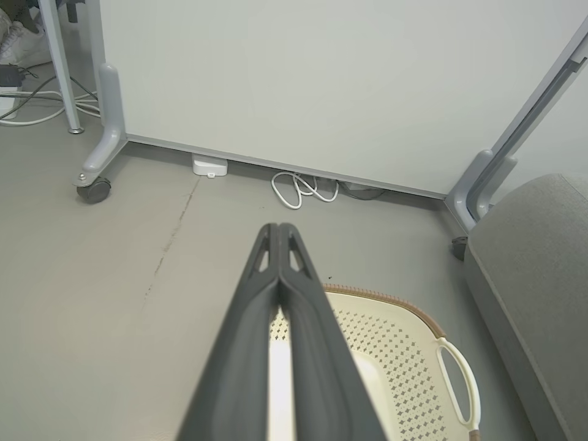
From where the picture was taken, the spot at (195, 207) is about 716 millimetres away.
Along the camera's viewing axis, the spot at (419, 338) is 457 millimetres out.
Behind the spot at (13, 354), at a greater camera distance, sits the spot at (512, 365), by 107 millimetres.
